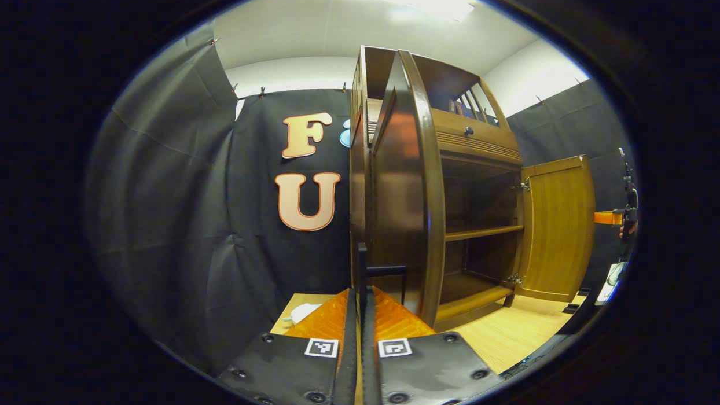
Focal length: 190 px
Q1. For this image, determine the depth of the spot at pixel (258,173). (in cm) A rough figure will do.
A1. 92 cm

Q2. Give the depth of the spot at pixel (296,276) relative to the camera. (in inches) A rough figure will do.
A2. 37 in

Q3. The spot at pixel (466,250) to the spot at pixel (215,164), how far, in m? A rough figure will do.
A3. 1.40 m

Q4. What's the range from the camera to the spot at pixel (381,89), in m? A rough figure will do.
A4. 0.77 m

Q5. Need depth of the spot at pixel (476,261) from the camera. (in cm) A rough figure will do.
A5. 71 cm

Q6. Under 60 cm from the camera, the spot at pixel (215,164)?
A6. No

